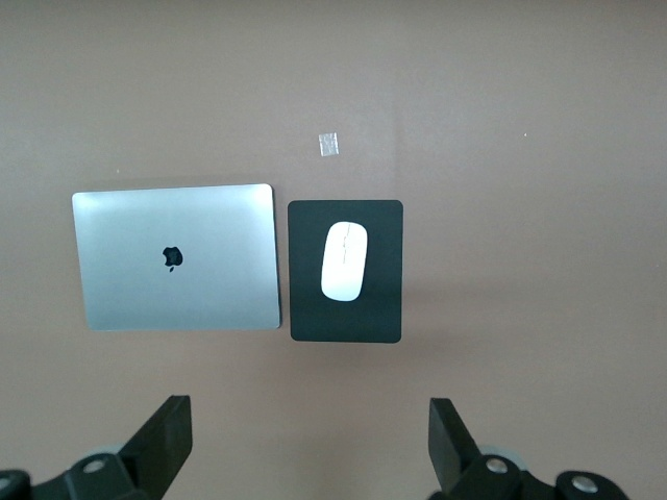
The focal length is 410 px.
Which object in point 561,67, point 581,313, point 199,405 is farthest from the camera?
point 199,405

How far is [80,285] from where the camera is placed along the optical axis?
62.3 cm

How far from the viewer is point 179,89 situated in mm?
567

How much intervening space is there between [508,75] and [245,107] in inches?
13.98

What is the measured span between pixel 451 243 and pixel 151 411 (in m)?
0.536

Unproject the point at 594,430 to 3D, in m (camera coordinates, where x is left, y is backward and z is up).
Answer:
(-0.375, -0.582, -0.257)

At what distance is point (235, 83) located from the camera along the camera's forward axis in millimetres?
559

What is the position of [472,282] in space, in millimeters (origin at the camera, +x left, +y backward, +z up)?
(-191, -568, -40)

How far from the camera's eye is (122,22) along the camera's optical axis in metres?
0.561

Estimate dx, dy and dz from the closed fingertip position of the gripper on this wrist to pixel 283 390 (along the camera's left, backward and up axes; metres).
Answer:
(0.070, -0.453, -0.145)

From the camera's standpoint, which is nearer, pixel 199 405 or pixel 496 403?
pixel 496 403

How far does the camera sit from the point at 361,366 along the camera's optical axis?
0.601 m

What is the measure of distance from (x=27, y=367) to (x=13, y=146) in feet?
1.150

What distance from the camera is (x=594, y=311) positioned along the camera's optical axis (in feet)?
1.832

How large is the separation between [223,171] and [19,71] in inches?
13.14

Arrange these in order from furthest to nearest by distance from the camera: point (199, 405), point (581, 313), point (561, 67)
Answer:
point (199, 405) → point (581, 313) → point (561, 67)

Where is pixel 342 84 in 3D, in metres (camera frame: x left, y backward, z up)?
(-0.008, -0.546, 0.230)

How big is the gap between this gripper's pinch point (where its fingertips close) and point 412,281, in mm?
429

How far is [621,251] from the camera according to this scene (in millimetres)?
544

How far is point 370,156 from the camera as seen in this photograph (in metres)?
0.557

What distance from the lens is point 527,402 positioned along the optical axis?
58.6 centimetres

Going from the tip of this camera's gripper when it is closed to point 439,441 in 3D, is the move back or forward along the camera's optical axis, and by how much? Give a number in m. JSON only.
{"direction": "back", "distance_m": 0.032}

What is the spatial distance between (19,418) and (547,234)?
87.8 cm

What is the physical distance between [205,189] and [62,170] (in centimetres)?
22.8

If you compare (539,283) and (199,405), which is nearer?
(539,283)

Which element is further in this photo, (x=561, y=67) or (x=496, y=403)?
(x=496, y=403)

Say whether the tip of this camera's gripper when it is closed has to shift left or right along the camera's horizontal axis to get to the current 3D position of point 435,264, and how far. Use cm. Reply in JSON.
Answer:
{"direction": "right", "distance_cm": 14.9}
